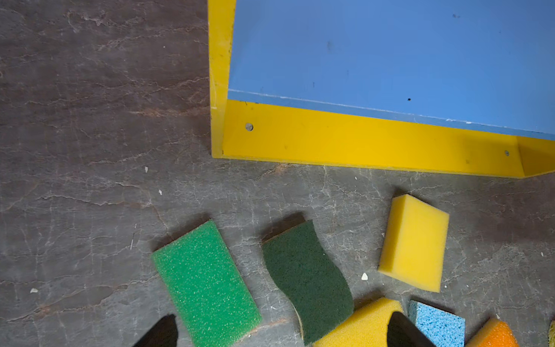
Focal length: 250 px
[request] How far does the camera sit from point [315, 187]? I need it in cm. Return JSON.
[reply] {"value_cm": 33.3}
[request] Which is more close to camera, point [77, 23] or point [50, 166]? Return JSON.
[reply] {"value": "point [50, 166]"}
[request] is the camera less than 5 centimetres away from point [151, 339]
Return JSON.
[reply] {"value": false}
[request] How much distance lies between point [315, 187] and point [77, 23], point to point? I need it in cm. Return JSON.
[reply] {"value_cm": 34.0}
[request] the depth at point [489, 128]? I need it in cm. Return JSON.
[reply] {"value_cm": 23.6}
